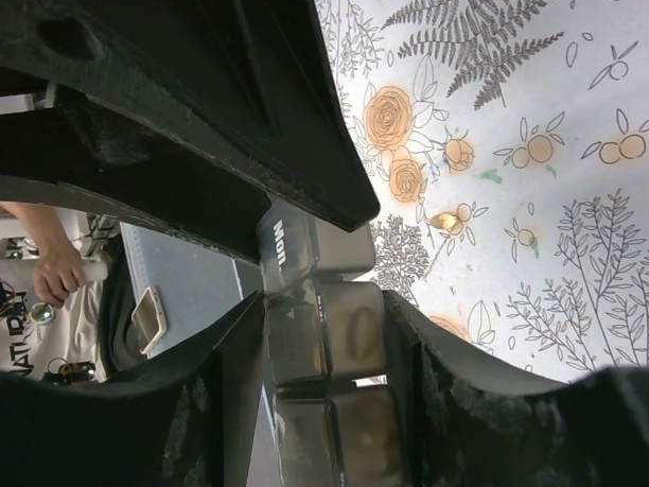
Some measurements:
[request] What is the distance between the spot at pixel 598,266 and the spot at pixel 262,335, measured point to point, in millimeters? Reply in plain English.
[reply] The straight-line distance between the spot at pixel 598,266 and the spot at pixel 262,335 is 151 millimeters.
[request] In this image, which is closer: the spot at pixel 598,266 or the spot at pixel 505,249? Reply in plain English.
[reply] Of the spot at pixel 505,249 and the spot at pixel 598,266, the one nearer the lens is the spot at pixel 598,266.
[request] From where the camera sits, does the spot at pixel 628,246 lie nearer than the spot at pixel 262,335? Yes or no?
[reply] no
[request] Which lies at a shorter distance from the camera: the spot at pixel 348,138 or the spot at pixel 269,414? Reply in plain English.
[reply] Of the spot at pixel 348,138 and the spot at pixel 269,414, the lower depth value goes to the spot at pixel 348,138.
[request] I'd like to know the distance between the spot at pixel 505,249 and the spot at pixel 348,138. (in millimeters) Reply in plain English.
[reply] The spot at pixel 505,249 and the spot at pixel 348,138 sit about 136 millimeters from each other.
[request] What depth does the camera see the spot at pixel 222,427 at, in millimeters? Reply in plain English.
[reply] The spot at pixel 222,427 sits 88 millimeters from the camera.
